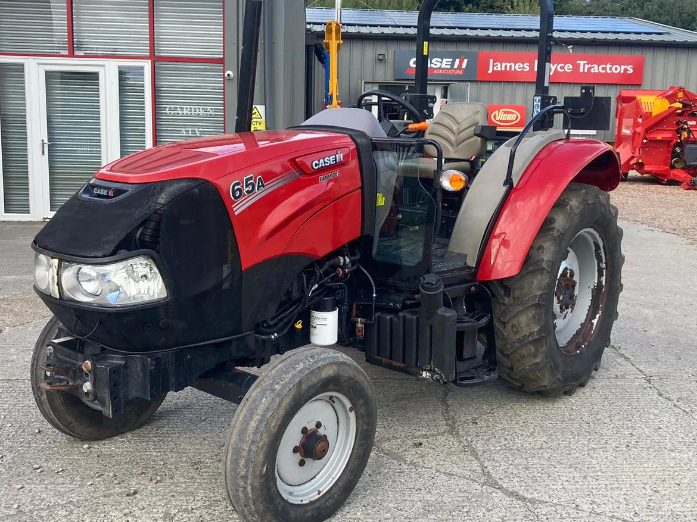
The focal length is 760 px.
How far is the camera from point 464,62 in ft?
56.9

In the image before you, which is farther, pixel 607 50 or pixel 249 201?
pixel 607 50

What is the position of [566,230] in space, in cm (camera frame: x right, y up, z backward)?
(113, 16, -390)

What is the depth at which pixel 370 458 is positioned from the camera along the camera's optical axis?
3.46m

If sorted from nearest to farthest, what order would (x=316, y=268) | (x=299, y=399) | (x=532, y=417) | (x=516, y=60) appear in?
1. (x=299, y=399)
2. (x=316, y=268)
3. (x=532, y=417)
4. (x=516, y=60)

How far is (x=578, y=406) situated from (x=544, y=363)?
47cm

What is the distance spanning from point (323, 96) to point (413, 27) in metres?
4.06

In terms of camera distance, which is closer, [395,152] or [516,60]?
[395,152]

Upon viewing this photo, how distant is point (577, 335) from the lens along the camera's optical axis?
4413 millimetres

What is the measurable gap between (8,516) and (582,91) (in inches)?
129

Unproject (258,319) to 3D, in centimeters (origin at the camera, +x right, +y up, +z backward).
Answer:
(-35, -23, -296)

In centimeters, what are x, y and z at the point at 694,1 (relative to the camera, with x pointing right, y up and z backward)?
(2663, 1997, -5725)

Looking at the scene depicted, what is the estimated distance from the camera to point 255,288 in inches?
113

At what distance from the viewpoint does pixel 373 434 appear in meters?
3.05

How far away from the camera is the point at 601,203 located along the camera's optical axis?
13.9 ft

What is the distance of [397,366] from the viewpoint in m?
3.47

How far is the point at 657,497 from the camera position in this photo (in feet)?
10.3

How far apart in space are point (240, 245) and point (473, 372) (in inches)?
60.1

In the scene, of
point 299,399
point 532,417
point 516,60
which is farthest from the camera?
point 516,60

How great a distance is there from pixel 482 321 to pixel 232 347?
1321 mm

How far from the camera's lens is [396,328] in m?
3.41

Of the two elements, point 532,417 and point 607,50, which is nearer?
point 532,417

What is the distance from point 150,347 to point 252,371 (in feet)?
6.54
